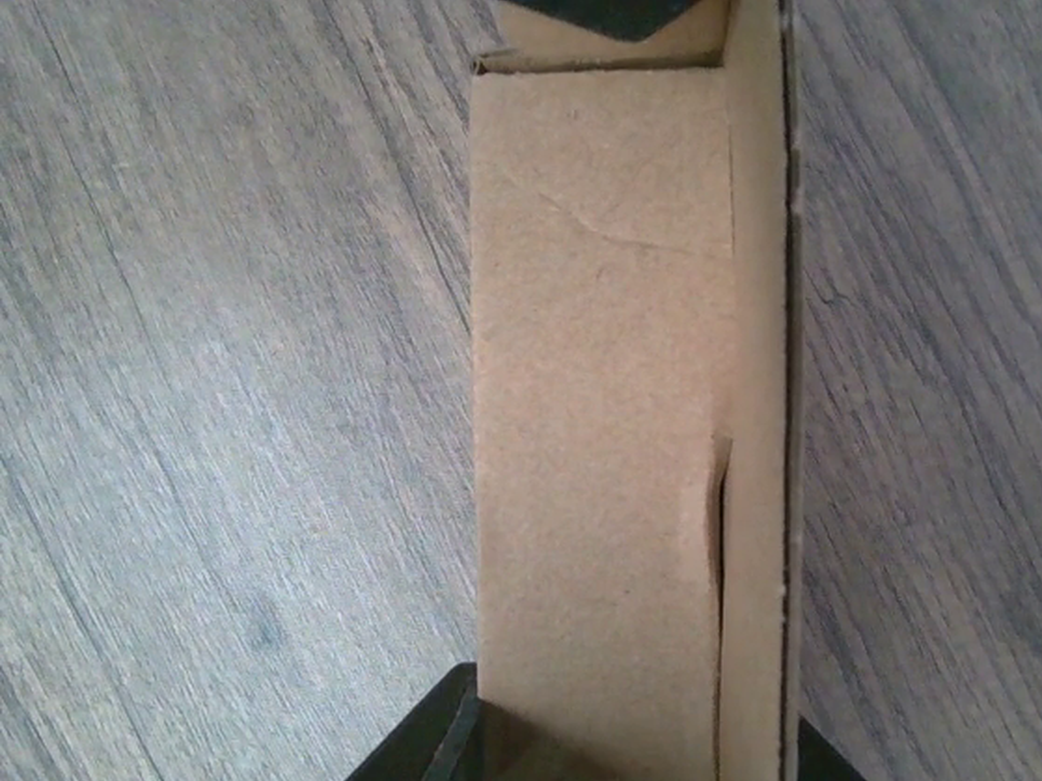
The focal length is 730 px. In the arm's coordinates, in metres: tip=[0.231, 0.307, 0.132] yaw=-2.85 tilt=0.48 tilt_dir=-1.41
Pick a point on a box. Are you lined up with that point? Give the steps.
Box: pixel (640, 328)
Where the gripper would land: (605, 707)
Offset right in the picture: about 0.003 m
Offset up in the picture: about 0.047 m
Picture right, in the arm's axes = (cos(yaw), sin(yaw)) = (cos(-2.85), sin(-2.85)) = (-0.958, -0.287)
Picture up, in the arm's axes = (-sin(yaw), cos(yaw)) = (0.287, -0.958)
Move = offset right * picture right + offset up * picture up = 0.003 * (-0.958, -0.287) + 0.047 * (0.287, -0.958) = (0.011, -0.046) m
Goal = tip + move = (0.231, 0.307) + (0.011, -0.046) = (0.242, 0.261) m
Length of the move = sqrt(0.011^2 + (-0.046)^2) = 0.047 m
Lined up (within 0.02 m)? 0.047 >= 0.02, so no
